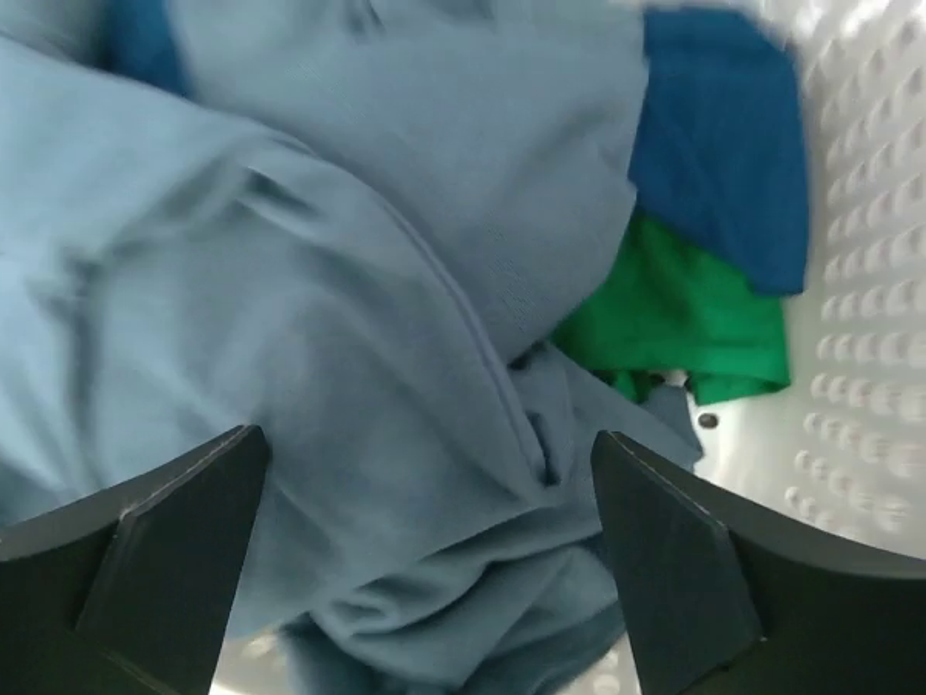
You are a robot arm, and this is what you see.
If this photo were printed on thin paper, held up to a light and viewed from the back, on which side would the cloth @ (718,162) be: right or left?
left
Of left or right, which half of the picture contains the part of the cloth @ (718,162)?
right
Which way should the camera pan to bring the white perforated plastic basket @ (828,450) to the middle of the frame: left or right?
right
